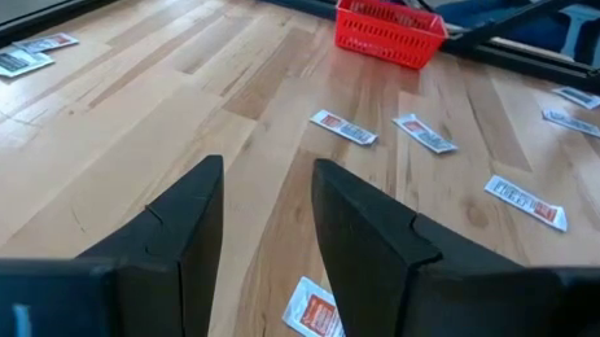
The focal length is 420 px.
Which side of the thin white packet near column 547, row 213, right or left in the camera view, faces away from the red-printed packet near column 310, row 315?
(A) right (B) left
A
If the thin white packet near column 547, row 213 were nudged slightly leftward in the image, would it get farther sideways from the red-printed packet near column 310, row 315?
(A) yes (B) no
B
If the arm drove the camera straight at either of the thin white packet near column 547, row 213 or the red-printed packet near column 310, row 315 at the same speed, which would leave less time to stop before impact?
(A) the thin white packet (B) the red-printed packet
B
